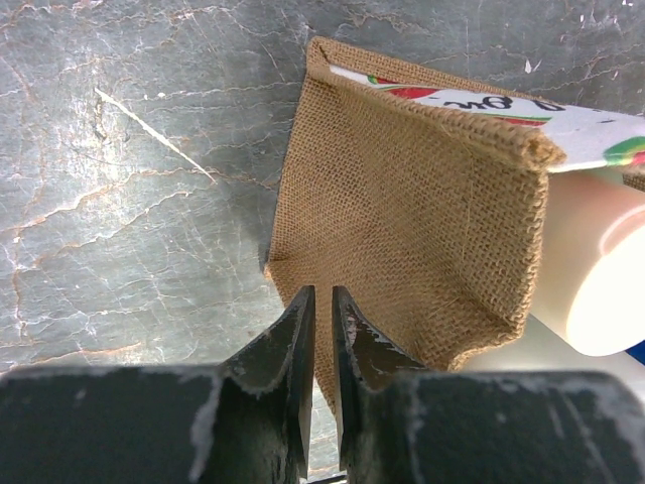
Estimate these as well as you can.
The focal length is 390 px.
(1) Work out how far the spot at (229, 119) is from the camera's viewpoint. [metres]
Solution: 0.202 metres
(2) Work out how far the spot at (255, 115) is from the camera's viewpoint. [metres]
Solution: 0.205 metres
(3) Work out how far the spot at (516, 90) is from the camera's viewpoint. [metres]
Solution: 0.246 metres
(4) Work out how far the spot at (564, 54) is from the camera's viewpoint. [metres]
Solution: 0.245 metres
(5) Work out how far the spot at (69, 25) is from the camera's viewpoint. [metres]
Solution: 0.165 metres
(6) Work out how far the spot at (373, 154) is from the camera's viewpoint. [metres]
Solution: 0.166 metres
